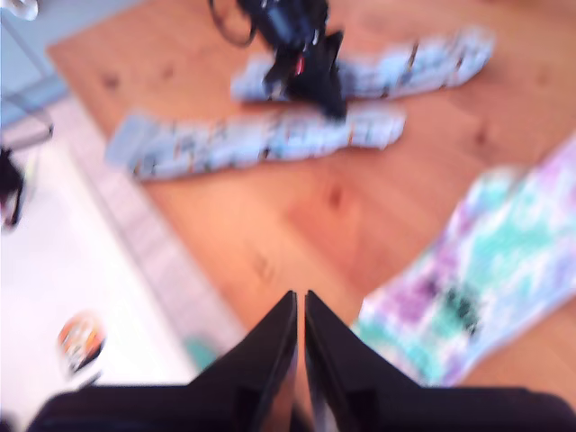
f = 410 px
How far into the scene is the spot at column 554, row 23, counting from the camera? 49.1 cm
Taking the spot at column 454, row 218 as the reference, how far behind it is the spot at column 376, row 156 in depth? 7.3 cm
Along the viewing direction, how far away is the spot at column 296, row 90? 38.6 cm
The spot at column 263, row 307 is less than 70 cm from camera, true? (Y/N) Y
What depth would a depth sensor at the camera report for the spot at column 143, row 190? 43.1 cm
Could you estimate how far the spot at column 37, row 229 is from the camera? 40.1 cm
